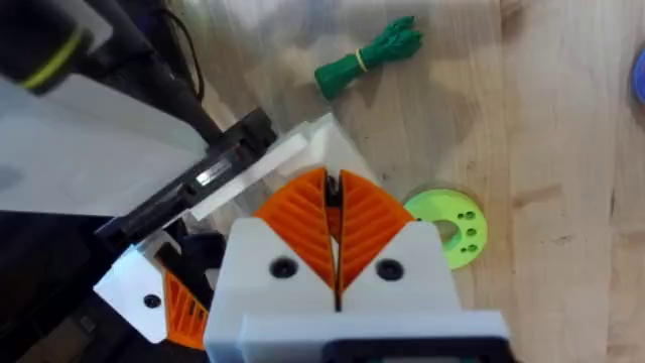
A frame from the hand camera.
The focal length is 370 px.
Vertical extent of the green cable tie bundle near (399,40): 2.7 cm
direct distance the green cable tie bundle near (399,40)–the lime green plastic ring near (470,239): 20.5 cm
